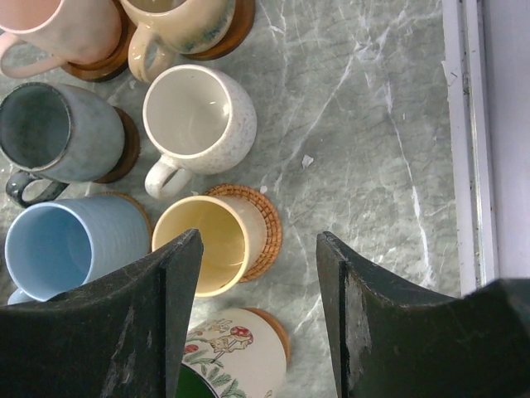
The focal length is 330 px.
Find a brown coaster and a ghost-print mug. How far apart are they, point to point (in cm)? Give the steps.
Brown coaster: at (260, 201), depth: about 34.8 cm
Ghost-print mug: at (199, 114), depth: about 34.0 cm
Difference in the image plane: about 11.1 cm
Depth difference = 34.8 - 34.0 = 0.8 cm
Distance = sqrt(difference in the image plane^2 + depth difference^2) = sqrt(11.1^2 + 0.8^2) = 11.1 cm
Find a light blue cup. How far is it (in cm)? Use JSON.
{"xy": [65, 244], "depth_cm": 36.2}
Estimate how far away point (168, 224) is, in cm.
26.9
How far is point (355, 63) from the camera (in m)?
0.34
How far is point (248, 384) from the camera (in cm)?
26.0
